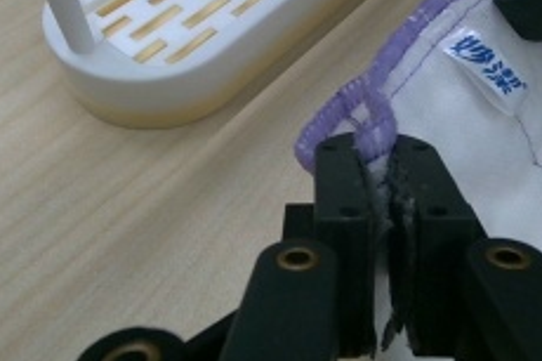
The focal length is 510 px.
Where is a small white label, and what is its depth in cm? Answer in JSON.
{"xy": [477, 55], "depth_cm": 13.2}
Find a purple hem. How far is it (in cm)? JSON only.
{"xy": [359, 93], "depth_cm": 11.9}
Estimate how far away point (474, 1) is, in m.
0.14
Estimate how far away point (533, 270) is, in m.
0.07
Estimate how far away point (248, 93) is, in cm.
17.9
